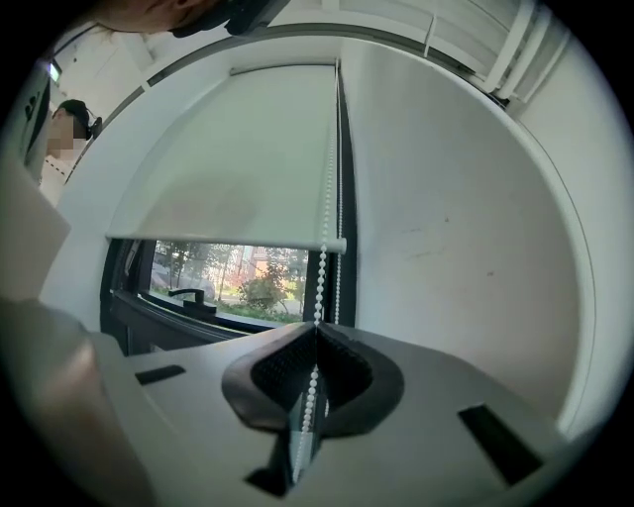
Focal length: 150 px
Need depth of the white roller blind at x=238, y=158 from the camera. 0.281 m
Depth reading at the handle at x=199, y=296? 0.350 m
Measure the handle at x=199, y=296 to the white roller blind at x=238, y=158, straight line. 0.376 m
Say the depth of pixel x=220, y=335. 0.236 m
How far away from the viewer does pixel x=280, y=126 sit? 0.317 m
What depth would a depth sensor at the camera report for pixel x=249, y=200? 0.253 m
